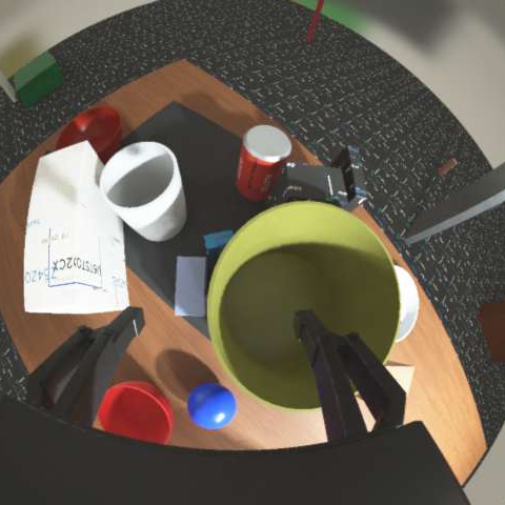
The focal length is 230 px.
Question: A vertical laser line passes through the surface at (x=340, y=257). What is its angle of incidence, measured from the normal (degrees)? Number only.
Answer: 83

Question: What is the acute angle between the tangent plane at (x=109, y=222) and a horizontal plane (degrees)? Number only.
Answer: 90

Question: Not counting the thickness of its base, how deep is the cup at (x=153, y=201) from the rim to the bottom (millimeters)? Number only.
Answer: 125

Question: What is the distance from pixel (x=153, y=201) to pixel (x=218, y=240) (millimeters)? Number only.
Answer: 103

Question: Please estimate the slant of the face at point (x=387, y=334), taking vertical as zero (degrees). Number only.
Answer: 3

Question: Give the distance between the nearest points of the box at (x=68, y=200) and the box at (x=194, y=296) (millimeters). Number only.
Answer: 85

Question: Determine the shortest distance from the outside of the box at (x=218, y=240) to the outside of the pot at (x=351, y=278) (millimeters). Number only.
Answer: 14

